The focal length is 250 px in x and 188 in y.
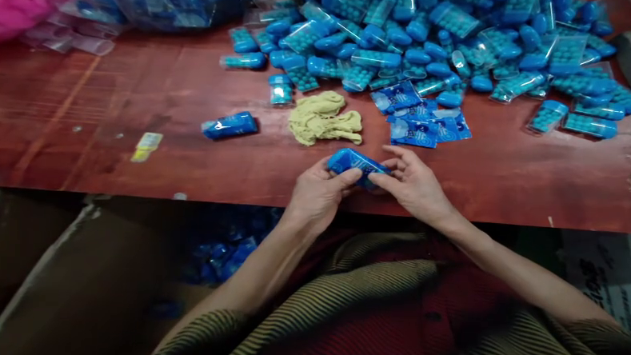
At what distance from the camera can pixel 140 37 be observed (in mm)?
511

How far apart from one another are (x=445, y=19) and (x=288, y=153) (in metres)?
0.35

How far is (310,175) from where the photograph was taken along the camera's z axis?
308 millimetres

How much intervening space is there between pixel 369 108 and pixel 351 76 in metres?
0.07

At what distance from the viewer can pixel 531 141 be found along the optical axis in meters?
0.30

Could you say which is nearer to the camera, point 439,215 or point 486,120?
point 439,215

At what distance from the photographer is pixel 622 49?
0.824 feet

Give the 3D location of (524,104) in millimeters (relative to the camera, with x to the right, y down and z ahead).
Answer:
(316, -141, 305)

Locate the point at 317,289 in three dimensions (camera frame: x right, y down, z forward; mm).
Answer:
(6, 135, 279)

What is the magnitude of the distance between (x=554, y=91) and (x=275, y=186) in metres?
0.47

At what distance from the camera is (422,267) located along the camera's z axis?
0.979 feet

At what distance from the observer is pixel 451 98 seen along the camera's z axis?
0.33 metres

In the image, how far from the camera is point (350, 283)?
0.28 metres

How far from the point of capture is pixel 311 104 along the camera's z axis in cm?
37.2

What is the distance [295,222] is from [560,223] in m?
0.34

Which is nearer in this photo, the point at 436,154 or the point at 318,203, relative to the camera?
the point at 318,203

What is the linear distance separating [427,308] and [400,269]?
0.206 feet

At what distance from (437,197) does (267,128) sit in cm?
28.7

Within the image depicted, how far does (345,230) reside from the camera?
445mm

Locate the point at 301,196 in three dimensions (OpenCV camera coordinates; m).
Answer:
(-0.013, 0.025, 0.290)

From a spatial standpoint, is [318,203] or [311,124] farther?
[311,124]
